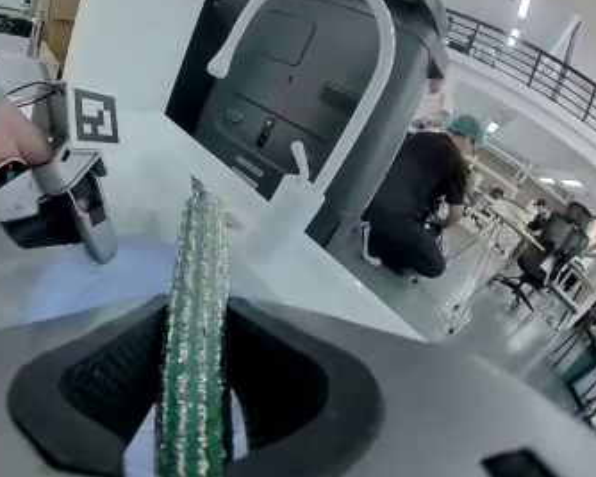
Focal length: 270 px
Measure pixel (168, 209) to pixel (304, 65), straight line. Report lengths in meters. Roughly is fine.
approx. 0.49 meters
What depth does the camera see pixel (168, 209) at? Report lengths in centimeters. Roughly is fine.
approx. 40 centimeters
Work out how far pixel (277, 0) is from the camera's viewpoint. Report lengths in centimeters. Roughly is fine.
approx. 55 centimeters
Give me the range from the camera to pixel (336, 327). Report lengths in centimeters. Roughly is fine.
approx. 9 centimeters
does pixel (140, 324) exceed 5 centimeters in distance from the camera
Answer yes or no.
yes
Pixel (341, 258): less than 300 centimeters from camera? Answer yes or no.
yes
